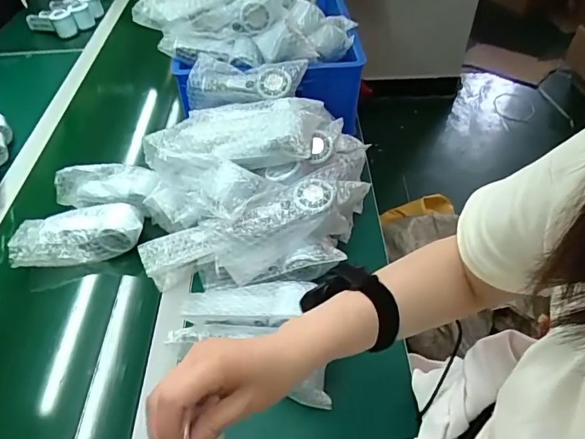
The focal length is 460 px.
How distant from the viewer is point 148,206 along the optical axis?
72.4 cm

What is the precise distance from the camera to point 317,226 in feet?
2.12

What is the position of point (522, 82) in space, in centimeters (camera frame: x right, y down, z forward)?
(110.6, -65.8, 224.6)

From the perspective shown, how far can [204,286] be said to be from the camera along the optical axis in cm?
67.1

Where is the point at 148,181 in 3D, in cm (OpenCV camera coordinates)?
(-23.2, -6.2, 74.2)

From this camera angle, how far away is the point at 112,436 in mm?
552

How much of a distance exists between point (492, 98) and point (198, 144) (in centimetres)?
188.2

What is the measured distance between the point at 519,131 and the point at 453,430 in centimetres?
191.0

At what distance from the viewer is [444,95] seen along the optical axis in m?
2.18

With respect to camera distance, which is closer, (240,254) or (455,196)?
(240,254)

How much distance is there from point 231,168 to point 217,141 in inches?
2.55

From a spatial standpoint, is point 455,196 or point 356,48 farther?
point 455,196

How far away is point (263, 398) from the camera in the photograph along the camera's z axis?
30.6 centimetres

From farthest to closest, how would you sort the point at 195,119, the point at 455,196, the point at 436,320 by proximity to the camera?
the point at 455,196
the point at 195,119
the point at 436,320

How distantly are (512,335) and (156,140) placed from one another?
0.58m

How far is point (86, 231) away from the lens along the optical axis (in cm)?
72.1

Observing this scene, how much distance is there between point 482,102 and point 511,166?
0.37 metres

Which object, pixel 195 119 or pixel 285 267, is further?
pixel 195 119

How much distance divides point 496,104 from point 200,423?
2.23 metres

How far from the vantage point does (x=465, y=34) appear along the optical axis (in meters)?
2.01

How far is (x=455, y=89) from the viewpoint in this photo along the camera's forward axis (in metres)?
2.20

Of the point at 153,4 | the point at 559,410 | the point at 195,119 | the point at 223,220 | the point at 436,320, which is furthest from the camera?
the point at 153,4

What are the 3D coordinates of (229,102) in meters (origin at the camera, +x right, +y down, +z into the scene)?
(-0.105, -0.197, 0.779)
